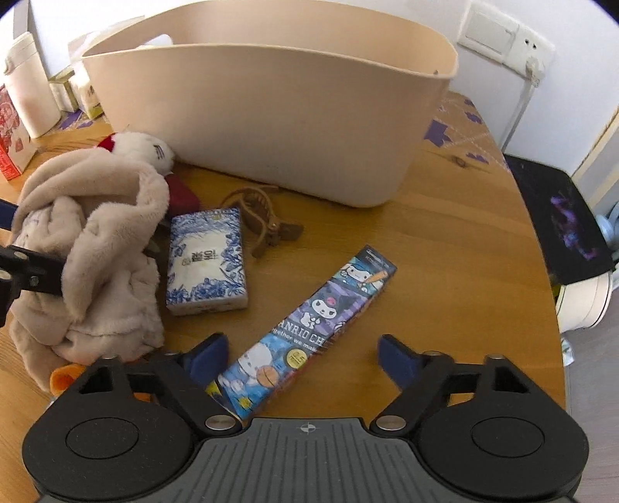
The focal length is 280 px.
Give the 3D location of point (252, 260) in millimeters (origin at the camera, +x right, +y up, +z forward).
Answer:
(-35, 8, 187)

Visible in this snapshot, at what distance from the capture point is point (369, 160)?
6.30 inches

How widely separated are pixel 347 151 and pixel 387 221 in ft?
0.239

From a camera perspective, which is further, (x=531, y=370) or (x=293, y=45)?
(x=293, y=45)

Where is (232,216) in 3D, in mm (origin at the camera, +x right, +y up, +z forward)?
(-46, 35, 177)

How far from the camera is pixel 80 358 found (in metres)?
0.108

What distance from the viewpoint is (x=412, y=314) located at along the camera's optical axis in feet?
0.582

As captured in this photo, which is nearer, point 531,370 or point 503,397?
point 503,397

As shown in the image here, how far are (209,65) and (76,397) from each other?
0.160 meters

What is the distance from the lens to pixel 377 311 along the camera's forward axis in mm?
177

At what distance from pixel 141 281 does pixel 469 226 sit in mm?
244

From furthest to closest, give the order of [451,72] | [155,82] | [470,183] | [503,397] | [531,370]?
[470,183]
[531,370]
[155,82]
[451,72]
[503,397]

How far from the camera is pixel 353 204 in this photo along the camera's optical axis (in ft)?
0.663

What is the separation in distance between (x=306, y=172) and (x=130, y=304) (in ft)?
0.437

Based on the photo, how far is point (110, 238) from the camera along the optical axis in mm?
105

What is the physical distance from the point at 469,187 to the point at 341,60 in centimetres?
20.1

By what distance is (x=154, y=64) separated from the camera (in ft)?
0.404

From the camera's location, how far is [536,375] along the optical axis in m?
0.159

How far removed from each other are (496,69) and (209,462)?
546 millimetres

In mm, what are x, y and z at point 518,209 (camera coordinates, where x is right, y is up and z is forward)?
(223, 66, 239)

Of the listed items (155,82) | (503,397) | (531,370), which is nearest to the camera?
(503,397)

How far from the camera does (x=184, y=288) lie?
152mm

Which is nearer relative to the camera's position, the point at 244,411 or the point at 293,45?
the point at 244,411
